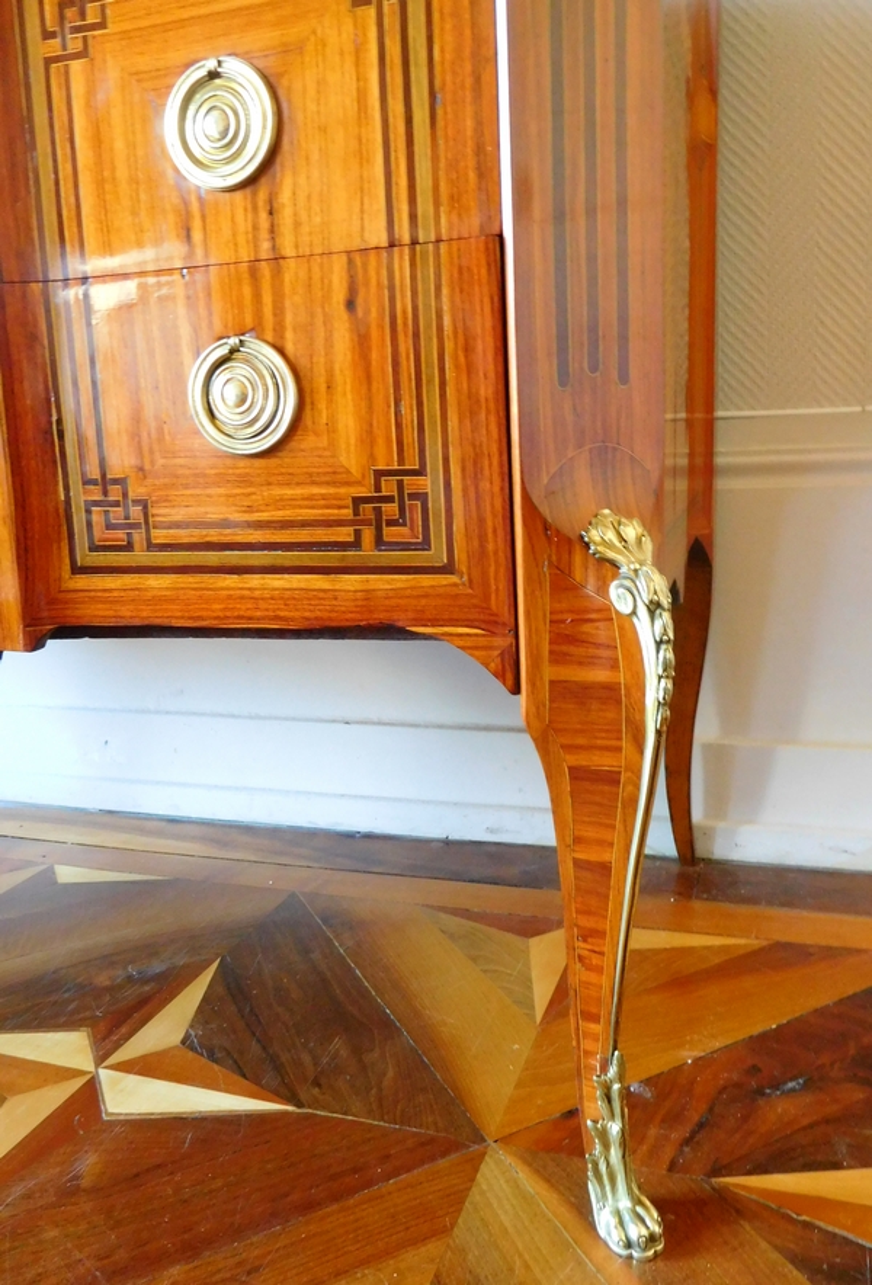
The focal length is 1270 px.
What is the length of the cabriole leg at column 602, row 823 at its widest or tallest, whichever is longer?
38.0 centimetres
From where this photo was taken, how far away is the cabriole leg at column 602, row 823?
65.4 centimetres
